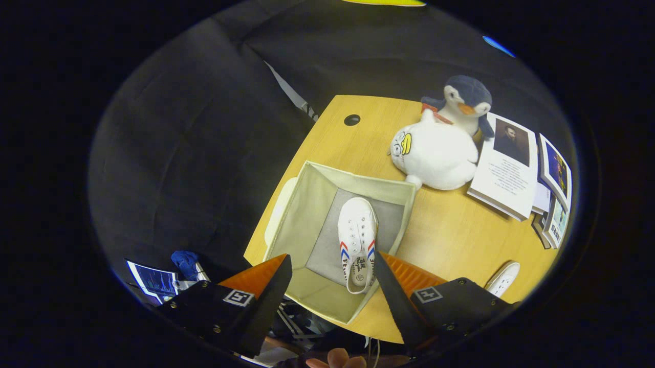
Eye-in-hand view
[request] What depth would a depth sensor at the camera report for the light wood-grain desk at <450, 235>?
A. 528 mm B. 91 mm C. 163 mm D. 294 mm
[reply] D
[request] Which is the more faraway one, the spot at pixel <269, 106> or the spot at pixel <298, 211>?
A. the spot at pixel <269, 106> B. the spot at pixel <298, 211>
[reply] A
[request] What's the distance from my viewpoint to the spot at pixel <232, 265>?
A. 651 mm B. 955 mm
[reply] B
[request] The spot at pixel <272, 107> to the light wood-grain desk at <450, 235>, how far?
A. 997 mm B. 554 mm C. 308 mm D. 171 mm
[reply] A
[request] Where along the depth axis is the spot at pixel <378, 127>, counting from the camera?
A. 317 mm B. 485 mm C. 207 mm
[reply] B
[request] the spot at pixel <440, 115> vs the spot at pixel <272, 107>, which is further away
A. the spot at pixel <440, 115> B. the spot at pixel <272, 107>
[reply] B
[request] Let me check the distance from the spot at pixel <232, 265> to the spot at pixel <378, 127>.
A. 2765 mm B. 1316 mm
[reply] B
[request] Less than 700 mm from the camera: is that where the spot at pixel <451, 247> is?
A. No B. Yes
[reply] B
